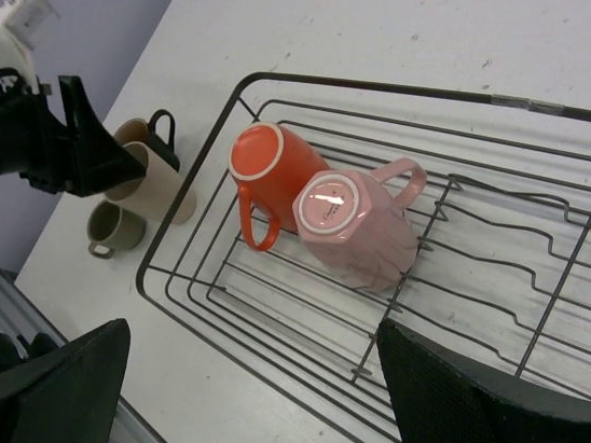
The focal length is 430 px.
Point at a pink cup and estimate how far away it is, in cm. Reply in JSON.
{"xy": [352, 225], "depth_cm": 29.5}
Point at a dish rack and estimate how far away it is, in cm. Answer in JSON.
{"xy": [496, 286], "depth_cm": 35.6}
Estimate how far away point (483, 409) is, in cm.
7.8
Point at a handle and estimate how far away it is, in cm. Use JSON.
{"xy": [398, 167], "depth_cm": 33.3}
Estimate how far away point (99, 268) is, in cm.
62.7
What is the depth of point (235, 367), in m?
0.463
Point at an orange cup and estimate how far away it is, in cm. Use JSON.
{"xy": [273, 162], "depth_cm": 35.7}
